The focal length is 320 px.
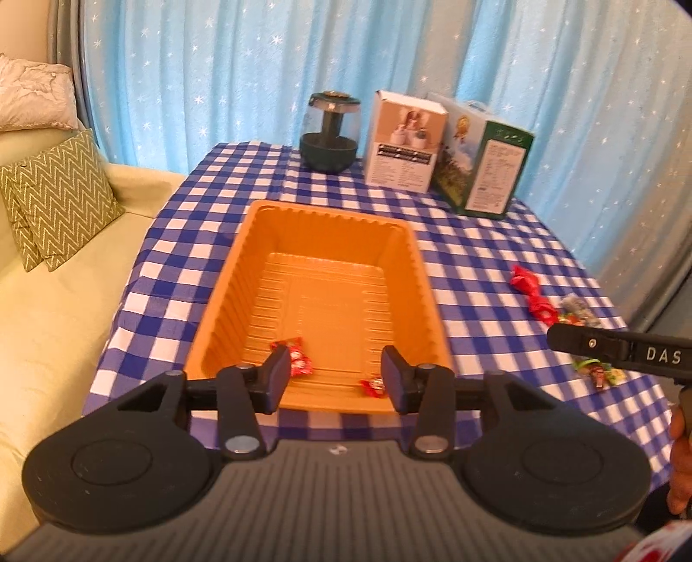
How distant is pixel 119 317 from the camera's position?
0.303 meters

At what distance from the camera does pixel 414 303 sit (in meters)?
0.331

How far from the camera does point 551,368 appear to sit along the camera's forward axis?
0.343m

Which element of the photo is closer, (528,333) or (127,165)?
(528,333)

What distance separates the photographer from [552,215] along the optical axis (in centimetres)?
89.0

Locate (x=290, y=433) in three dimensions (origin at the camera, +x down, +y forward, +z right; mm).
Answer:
(138, 254, -41)

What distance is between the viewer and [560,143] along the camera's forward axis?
74.4 centimetres

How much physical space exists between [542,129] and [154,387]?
3.510 ft

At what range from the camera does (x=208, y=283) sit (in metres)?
0.369

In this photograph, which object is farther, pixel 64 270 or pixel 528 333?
pixel 64 270

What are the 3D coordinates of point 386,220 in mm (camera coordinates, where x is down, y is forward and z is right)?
(-70, 419, 65)

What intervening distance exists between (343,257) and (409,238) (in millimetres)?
94

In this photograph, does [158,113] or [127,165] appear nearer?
[158,113]

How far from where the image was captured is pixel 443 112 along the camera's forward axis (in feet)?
1.795

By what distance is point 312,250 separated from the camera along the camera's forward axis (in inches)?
16.91

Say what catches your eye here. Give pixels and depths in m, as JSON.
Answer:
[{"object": "white box", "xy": [405, 141], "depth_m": 0.584}, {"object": "green box", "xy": [489, 171], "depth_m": 0.543}, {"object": "counter", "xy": [485, 268], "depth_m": 0.481}, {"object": "starry blue curtain", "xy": [216, 65], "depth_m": 0.788}, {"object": "dark round jar", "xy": [330, 134], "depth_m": 0.631}, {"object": "orange tray", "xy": [422, 277], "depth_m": 0.344}]

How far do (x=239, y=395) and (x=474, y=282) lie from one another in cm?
43.9

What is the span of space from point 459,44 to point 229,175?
2.049 feet
